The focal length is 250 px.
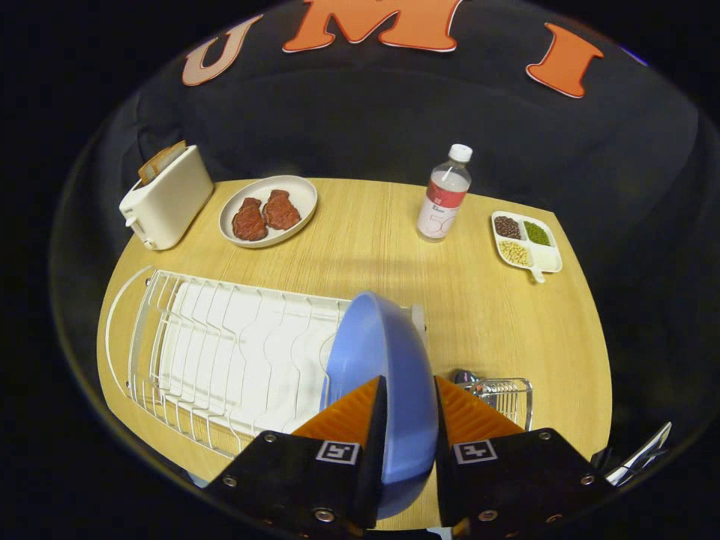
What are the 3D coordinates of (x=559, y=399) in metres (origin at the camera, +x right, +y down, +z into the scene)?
(0.295, 0.233, 0.231)

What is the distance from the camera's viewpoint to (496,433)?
0.210 ft

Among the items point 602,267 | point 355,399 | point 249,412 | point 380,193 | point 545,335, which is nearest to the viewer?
point 355,399

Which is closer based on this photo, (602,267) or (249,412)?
(249,412)

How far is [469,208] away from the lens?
1.489 feet

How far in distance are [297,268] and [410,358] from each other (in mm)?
296

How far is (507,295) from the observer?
13.37 inches

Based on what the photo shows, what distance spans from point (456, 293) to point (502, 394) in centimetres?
18.8

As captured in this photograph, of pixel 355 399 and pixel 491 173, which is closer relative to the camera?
pixel 355 399

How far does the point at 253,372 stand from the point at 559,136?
0.751m

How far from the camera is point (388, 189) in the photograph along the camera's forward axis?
47.9 centimetres

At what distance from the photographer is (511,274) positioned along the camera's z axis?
0.361 meters

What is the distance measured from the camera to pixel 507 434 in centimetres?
6.1

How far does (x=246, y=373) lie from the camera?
0.275m

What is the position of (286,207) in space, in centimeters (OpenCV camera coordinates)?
(-13.9, -13.2, 43.0)

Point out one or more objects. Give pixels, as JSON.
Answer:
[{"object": "blue plate", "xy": [382, 359]}]

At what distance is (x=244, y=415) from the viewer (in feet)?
0.793

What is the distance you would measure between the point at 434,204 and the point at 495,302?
196mm
